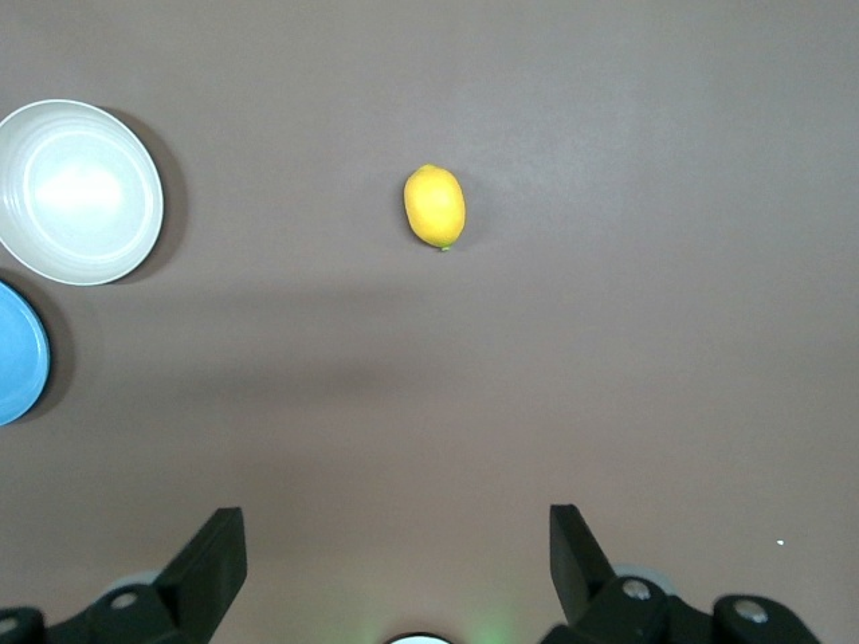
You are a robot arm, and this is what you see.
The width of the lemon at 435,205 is 0.066m.
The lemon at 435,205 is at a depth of 0.536m.
